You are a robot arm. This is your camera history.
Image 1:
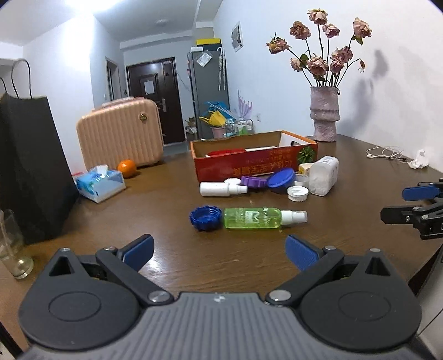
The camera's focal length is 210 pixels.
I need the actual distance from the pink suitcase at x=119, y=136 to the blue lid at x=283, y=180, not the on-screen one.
They're about 54.6 cm apart.
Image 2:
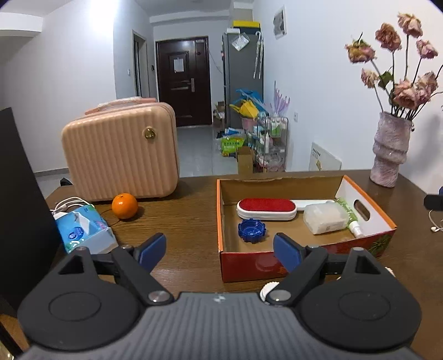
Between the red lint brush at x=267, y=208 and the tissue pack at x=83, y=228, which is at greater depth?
The red lint brush sits farther back.
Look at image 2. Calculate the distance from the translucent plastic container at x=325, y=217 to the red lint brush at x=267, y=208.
Looks like 12.5 cm.
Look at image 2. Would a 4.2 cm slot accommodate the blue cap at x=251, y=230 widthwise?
No.
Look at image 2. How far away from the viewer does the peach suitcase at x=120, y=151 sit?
Somewhere near 44.5 cm.
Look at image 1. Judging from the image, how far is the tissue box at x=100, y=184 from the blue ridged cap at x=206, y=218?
Roughly 32.0 cm.
